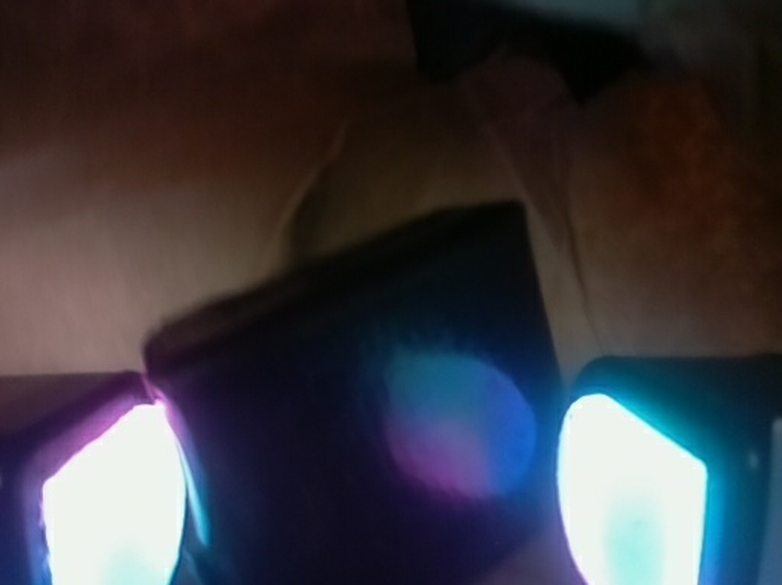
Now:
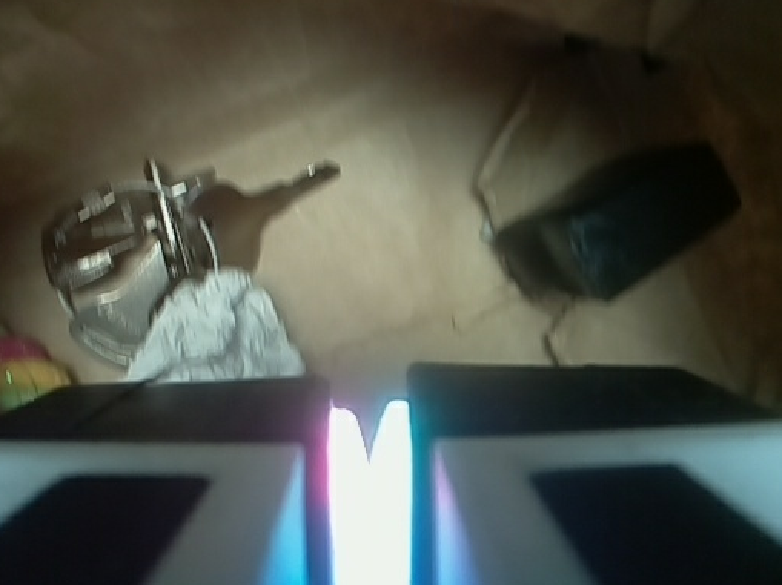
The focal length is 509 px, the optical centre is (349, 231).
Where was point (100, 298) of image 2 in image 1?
out of view
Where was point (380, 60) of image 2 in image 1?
[48, 97]
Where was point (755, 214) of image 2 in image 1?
[779, 348]
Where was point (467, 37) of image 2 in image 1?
[232, 54]
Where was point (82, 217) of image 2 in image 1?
out of view
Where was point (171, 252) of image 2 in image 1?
out of view
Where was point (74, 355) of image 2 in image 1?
out of view
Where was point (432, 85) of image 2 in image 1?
[164, 142]
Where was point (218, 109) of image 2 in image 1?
out of view
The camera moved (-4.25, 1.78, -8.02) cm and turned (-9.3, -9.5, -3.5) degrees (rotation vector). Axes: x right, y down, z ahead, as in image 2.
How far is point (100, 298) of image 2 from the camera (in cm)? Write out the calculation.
In image 1: out of view, so can't triangulate
Depth: about 14.5 cm
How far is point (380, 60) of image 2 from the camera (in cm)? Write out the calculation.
In image 1: (48, 97)
Lens distortion: too large to triangulate
Depth: about 16.0 cm
